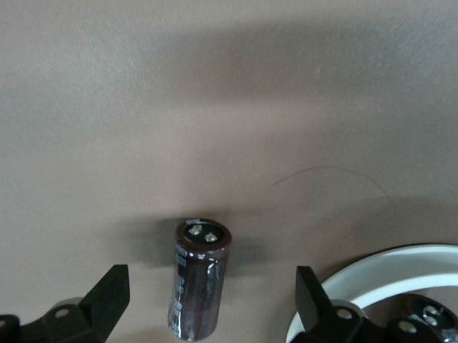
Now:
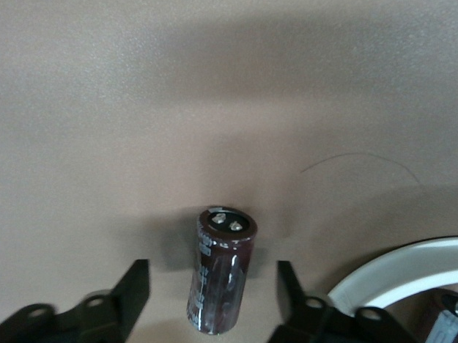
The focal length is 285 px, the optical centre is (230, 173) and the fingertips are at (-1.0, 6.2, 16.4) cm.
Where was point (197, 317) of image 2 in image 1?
[176, 325]
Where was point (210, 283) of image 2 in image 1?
[187, 292]
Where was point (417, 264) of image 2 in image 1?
[386, 270]
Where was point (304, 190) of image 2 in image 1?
[277, 202]
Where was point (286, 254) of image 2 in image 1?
[263, 262]
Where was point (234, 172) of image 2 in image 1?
[210, 185]
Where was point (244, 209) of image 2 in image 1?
[220, 219]
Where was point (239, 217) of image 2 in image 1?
[214, 228]
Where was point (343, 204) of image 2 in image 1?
[315, 214]
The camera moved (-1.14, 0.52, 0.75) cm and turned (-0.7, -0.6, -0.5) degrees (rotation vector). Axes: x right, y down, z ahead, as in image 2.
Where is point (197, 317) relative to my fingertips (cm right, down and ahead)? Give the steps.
Same point in image 1: (176, 325)
Lens distortion: small
With the camera's turn undone = (176, 325) rotated by (0.7, 0.6, 0.5) degrees = (178, 320)
Shift in x = 178 - 197 = -19 px
Pixels from centre = 178 - 230 = -52 px
Depth = (focal length × move right - pixels from centre × move ahead) / shift = (285 × (-1.14) - (-52) × 0.75) / (-19) = (-324.9 - (-39)) / (-19) = -285.9 / (-19) = 15.0 cm
Right of the camera = (x - centre x) × depth / focal length = (197 - 230) × 15.0 / 285 = -1.7 cm
Down from the camera = (y - centre y) × depth / focal length = (317 - 173) × 15.0 / 285 = 7.6 cm
Offset = (right, down, depth) - fingertips = (-1.7, 7.6, 15.0) - (-1.0, 6.2, 16.4) = (-0.7, 1.4, -1.4) cm
If I closed now, would that point be between the fingertips? maybe
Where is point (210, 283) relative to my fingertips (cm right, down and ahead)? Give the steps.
Same point in image 1: (187, 292)
Lens distortion: small
With the camera's turn undone = (187, 292) rotated by (0.7, 0.6, 0.5) degrees = (189, 287)
Shift in x = 189 - 210 = -21 px
Pixels from centre = 189 - 230 = -41 px
Depth = (focal length × move right - pixels from centre × move ahead) / shift = (285 × (-1.14) - (-41) × 0.75) / (-21) = (-324.9 - (-30.75)) / (-21) = -294.15 / (-21) = 14.0 cm
Right of the camera = (x - centre x) × depth / focal length = (210 - 230) × 14.0 / 285 = -1.0 cm
Down from the camera = (y - centre y) × depth / focal length = (283 - 173) × 14.0 / 285 = 5.4 cm
Offset = (right, down, depth) - fingertips = (-1.0, 5.4, 14.0) - (-1.0, 6.2, 16.4) = (0.0, -0.8, -2.4) cm
If I closed now, would that point be between the fingertips? maybe
